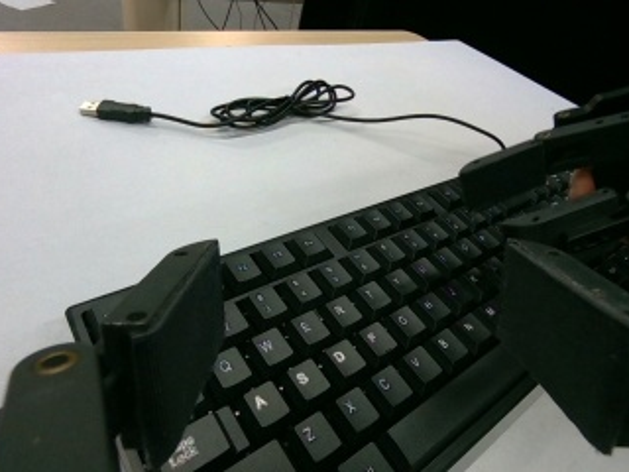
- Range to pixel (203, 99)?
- 35.1 centimetres.
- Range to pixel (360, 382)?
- 17.5 centimetres.
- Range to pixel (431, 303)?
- 20.5 centimetres.
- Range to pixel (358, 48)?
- 52.8 centimetres.
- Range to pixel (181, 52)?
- 40.8 centimetres.
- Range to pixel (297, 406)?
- 15.8 centimetres.
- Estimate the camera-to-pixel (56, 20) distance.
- 188.3 centimetres.
